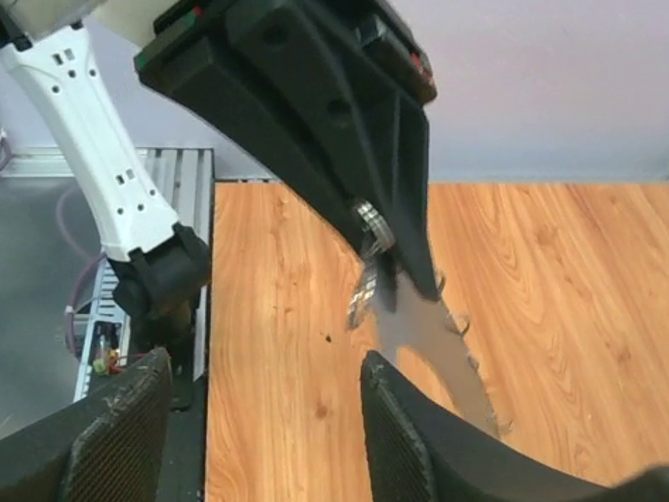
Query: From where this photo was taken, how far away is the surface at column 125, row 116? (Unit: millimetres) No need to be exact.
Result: 816 mm
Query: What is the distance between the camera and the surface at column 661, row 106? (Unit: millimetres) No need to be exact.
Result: 893 mm
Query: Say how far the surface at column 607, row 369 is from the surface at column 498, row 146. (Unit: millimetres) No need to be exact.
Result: 369 mm
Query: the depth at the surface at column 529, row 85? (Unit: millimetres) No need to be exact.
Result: 847 mm
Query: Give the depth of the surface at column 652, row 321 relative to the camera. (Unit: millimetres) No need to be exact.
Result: 740 mm
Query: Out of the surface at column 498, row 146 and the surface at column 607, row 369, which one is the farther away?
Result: the surface at column 498, row 146
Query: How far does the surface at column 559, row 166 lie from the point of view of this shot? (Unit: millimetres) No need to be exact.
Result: 954 mm
